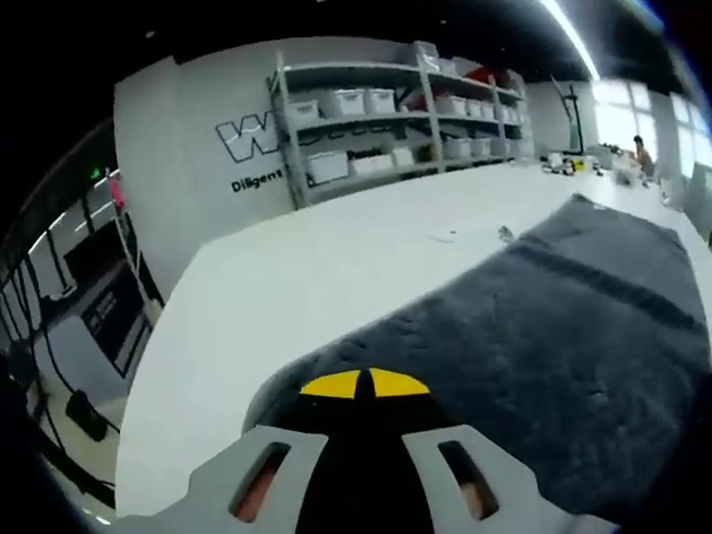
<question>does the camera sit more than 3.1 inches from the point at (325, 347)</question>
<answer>Yes.</answer>
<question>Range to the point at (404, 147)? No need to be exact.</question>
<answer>241 centimetres.</answer>
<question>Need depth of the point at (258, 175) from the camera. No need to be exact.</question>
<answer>214 centimetres.</answer>
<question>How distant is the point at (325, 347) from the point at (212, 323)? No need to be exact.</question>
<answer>17 centimetres.</answer>
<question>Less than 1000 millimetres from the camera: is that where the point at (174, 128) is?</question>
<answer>No.</answer>
